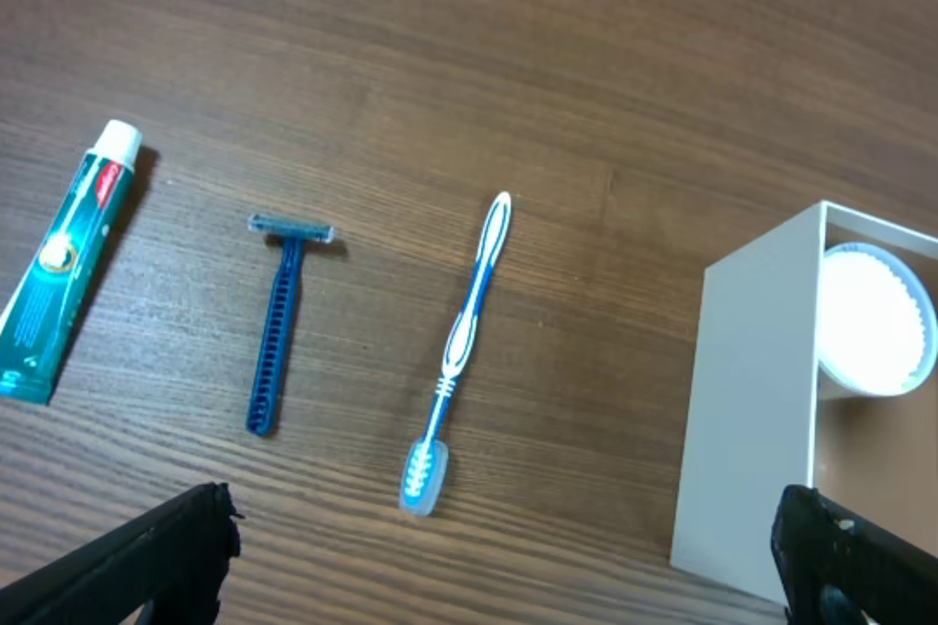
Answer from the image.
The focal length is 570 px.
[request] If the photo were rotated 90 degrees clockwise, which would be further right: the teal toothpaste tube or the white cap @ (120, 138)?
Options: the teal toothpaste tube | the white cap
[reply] the white cap
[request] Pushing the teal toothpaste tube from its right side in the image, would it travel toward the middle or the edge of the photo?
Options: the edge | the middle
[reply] the edge
